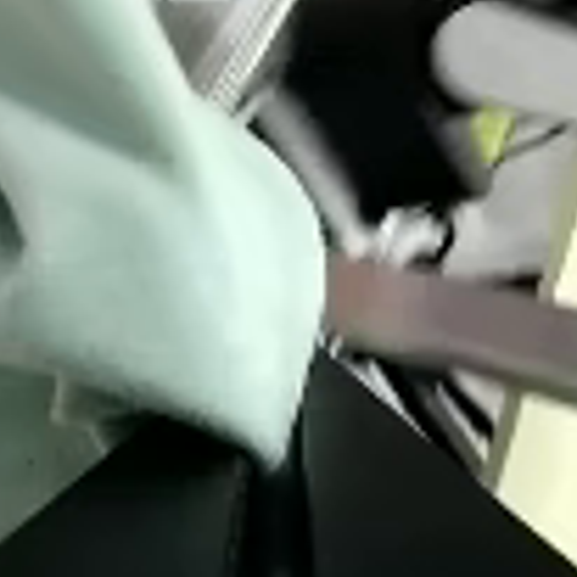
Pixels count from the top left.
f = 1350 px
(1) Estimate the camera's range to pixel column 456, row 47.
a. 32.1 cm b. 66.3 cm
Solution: b
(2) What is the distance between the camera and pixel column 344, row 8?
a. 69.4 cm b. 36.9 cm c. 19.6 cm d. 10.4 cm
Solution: a
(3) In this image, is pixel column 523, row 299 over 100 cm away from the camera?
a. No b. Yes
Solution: a
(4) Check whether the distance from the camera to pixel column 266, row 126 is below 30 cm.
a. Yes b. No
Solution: b
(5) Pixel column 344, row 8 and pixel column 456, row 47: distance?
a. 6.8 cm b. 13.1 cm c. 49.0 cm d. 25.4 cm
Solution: a
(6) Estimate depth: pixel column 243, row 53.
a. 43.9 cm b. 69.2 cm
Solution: b
